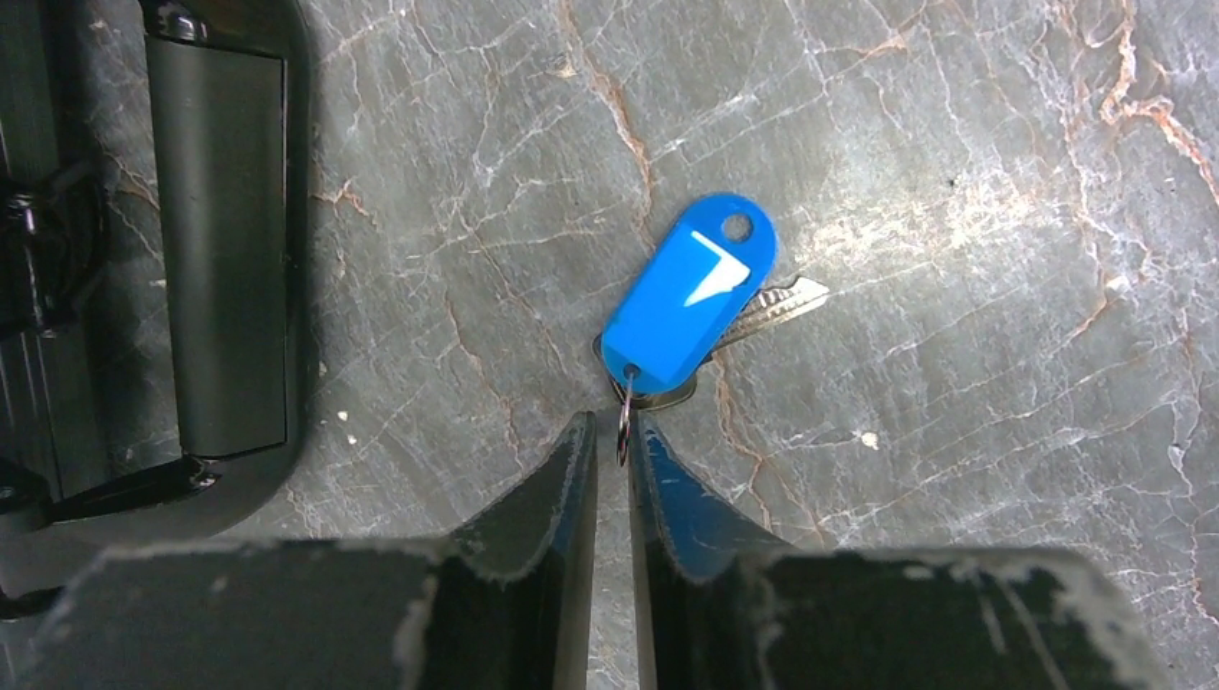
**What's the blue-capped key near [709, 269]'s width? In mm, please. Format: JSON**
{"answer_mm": 21}

